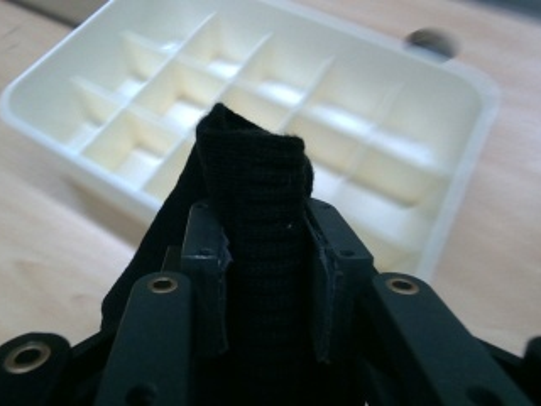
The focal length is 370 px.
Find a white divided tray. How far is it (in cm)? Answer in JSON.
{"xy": [387, 112], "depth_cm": 30.8}
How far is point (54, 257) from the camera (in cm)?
28.0
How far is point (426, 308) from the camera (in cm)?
6.3
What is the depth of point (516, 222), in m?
0.28
